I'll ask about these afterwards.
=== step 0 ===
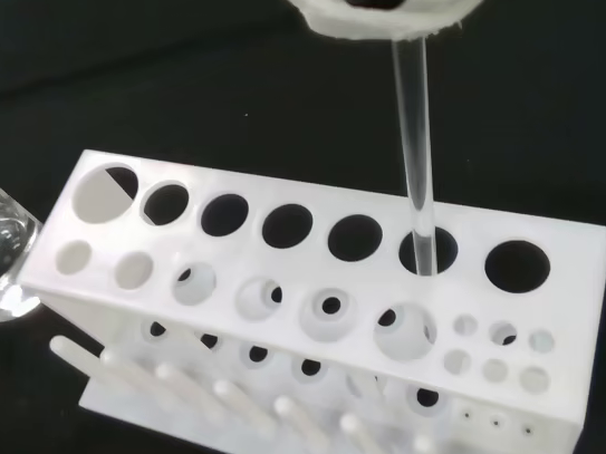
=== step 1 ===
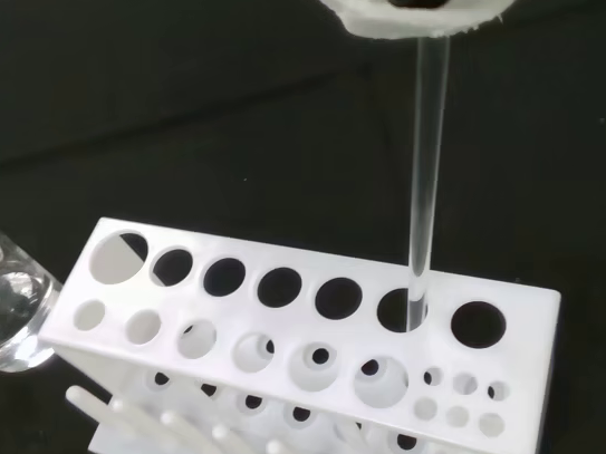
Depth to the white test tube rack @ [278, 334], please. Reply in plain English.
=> The camera sees the white test tube rack @ [278, 334] at a depth of 29.6 cm.
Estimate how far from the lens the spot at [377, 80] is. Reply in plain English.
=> The image puts the spot at [377, 80] at a depth of 48.9 cm.
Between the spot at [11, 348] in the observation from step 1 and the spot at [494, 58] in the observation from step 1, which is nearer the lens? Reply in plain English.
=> Measured from the camera, the closer of the spot at [494, 58] in the observation from step 1 and the spot at [11, 348] in the observation from step 1 is the spot at [11, 348] in the observation from step 1.
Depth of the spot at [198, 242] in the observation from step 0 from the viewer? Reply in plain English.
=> The distance from the camera to the spot at [198, 242] in the observation from step 0 is 27.9 cm.
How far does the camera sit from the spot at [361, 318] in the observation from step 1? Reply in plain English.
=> Looking through the camera, the spot at [361, 318] in the observation from step 1 is about 29.0 cm away.
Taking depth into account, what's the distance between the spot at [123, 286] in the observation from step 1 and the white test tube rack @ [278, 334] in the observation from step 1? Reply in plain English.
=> Going straight from the spot at [123, 286] in the observation from step 1 to the white test tube rack @ [278, 334] in the observation from step 1 covers 8.6 cm.
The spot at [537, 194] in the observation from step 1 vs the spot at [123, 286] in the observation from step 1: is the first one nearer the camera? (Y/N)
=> N
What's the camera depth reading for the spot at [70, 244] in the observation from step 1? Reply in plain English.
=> The spot at [70, 244] in the observation from step 1 appears at a camera distance of 47.5 cm.
